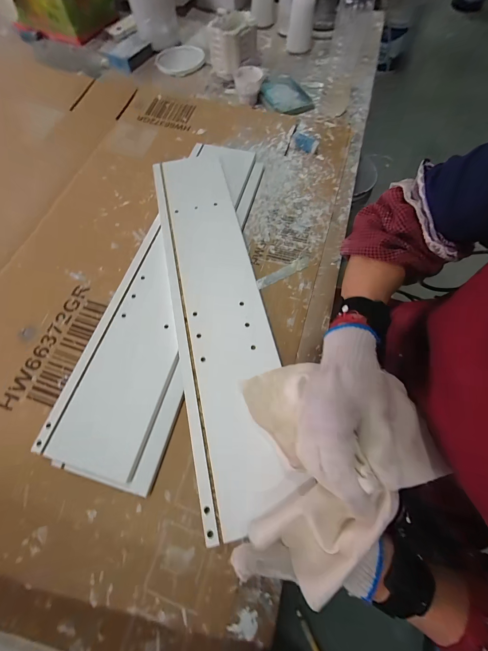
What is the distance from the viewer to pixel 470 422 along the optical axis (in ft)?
0.810

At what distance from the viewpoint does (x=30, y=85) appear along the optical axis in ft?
1.797

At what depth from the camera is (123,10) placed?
738 millimetres

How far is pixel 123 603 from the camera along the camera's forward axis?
0.859 ft

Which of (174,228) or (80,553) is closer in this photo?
(80,553)

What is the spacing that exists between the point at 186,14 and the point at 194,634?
1.319 m

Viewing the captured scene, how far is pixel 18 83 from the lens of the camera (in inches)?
21.14

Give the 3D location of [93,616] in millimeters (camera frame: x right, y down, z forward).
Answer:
(-152, 294, 261)

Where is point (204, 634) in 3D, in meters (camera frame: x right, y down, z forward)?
(-0.038, 0.301, 0.251)

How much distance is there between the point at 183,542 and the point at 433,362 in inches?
13.35

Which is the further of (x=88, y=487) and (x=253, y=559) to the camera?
(x=88, y=487)

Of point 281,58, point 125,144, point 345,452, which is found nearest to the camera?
point 345,452

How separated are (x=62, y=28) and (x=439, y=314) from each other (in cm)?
112.8

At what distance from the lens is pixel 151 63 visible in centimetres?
67.0

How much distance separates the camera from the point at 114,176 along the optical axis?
49.9 centimetres

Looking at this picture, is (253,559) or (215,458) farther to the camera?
(215,458)

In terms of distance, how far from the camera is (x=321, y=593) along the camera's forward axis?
0.643 ft

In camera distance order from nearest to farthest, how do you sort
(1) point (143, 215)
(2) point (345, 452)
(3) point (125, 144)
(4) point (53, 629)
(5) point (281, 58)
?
(2) point (345, 452), (4) point (53, 629), (1) point (143, 215), (3) point (125, 144), (5) point (281, 58)

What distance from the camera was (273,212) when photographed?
46.0 centimetres

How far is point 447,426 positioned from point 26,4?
126.7 cm

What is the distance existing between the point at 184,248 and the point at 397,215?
277 millimetres

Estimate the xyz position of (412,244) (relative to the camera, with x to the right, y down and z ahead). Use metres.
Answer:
(0.173, -0.083, 0.265)

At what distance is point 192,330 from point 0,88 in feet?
2.196
